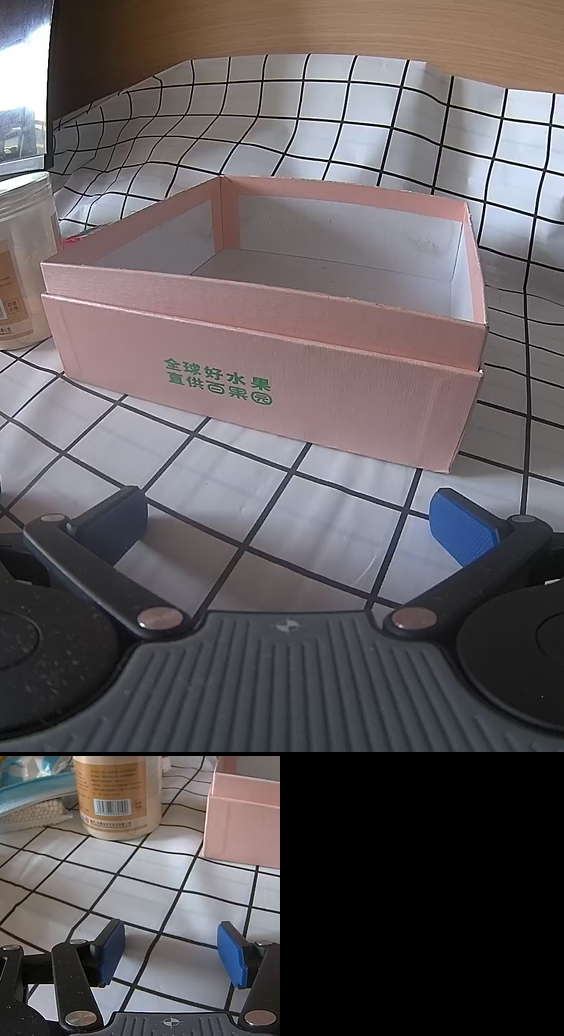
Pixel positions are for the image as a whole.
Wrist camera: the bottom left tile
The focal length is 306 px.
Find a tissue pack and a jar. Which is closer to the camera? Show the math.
Tissue pack: at (34, 758), depth ≈ 32.7 cm
Jar: at (116, 771), depth ≈ 22.2 cm
Comparison: 22.2 < 32.7
Closer: jar
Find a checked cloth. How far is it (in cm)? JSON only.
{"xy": [128, 881], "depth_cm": 21.0}
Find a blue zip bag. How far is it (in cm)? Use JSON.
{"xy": [2, 806], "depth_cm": 24.6}
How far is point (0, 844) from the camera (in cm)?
24.5
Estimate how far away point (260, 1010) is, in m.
0.06
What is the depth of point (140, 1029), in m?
0.06
